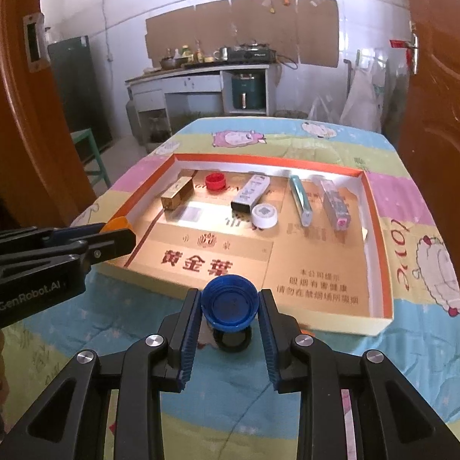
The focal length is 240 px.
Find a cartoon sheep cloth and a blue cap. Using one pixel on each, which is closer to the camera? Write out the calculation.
Cartoon sheep cloth: pixel (226, 138), depth: about 48.8 cm
Blue cap: pixel (230, 299), depth: about 12.2 cm
Comparison: 12.2 < 48.8
Closer to the camera: blue cap
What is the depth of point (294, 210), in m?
0.281
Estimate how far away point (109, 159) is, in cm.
215.8
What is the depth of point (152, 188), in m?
0.326
